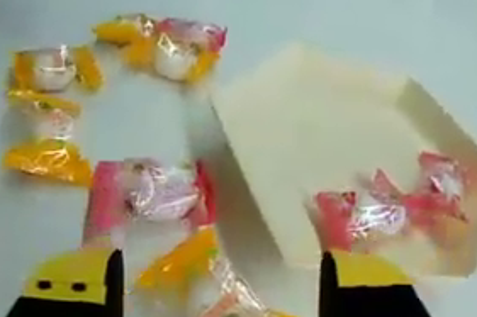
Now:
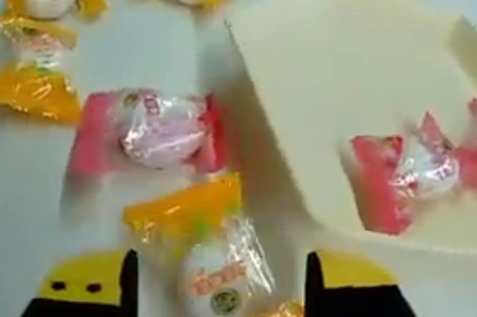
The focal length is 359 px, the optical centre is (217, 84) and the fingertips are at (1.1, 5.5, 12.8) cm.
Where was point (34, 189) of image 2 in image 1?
[56, 241]
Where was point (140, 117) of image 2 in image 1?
[147, 184]
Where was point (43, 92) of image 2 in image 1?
[61, 161]
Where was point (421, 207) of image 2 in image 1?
[373, 246]
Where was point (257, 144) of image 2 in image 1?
[239, 201]
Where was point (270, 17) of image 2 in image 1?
[245, 93]
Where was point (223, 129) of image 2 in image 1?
[212, 191]
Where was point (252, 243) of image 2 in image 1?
[237, 277]
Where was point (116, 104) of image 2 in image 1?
[123, 172]
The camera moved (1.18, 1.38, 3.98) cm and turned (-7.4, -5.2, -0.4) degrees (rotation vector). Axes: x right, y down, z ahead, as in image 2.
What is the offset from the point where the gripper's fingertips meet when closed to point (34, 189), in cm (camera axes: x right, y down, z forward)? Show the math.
Match in image 1: (56, 241)
Lens distortion: large, but it has little effect on this depth
Corrected for the turn = (56, 241) rotated by (7.4, 5.2, 0.4) degrees = (99, 183)
Parallax in x = 99 − 34 = 65 px
Pixels from centre = 99 − 217 = -118 px
Depth = (focal length × move right − pixels from centre × move ahead) ÷ parallax = (359 × 1.18 − (-118) × 3.98) ÷ 65 = (423.62 − (-469.64)) ÷ 65 = 893.26 ÷ 65 = 13.7 cm
Right of the camera ≈ -7.9 cm
Down from the camera ≈ 4.6 cm
Offset = (right, down, depth) − fingertips = (-7.9, 4.6, 13.7) − (1.1, 5.5, 12.8) = (-9.0, -0.9, 0.9) cm
Between the fingers? no
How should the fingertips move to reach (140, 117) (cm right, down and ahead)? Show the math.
Match in image 1: (147, 184)
Lens distortion: small
Corrected for the turn = (147, 184) rotated by (7.4, 5.2, 0.4) degrees = (181, 134)
Parallax in x = 181 − 140 = 41 px
Pixels from centre = 181 − 217 = -36 px
Depth = (focal length × move right − pixels from centre × move ahead) ÷ parallax = (359 × 1.18 − (-36) × 3.98) ÷ 41 = (423.62 − (-143.28)) ÷ 41 = 566.9 ÷ 41 = 13.8 cm
Right of the camera = (x − centre x) × depth ÷ focal length = (140 − 217) × 13.8 ÷ 359 = -3.0 cm
Down from the camera = (y − centre y) × depth ÷ focal length = (117 − 84) × 13.8 ÷ 359 = 1.3 cm
Offset = (right, down, depth) − fingertips = (-3.0, 1.3, 13.8) − (1.1, 5.5, 12.8) = (-4.1, -4.2, 1.0) cm
Between the fingers? no
